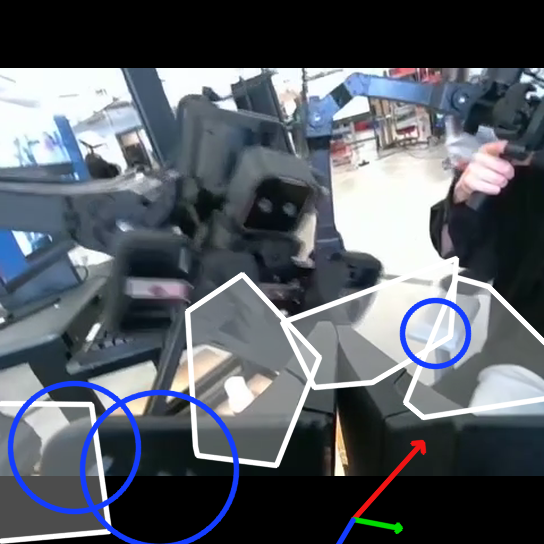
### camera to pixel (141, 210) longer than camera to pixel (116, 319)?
yes

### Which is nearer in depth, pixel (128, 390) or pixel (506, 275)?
pixel (506, 275)

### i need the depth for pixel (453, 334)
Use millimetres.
676 mm

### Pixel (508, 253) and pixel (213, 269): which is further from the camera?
pixel (508, 253)

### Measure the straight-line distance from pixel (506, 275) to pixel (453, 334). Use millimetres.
144 mm

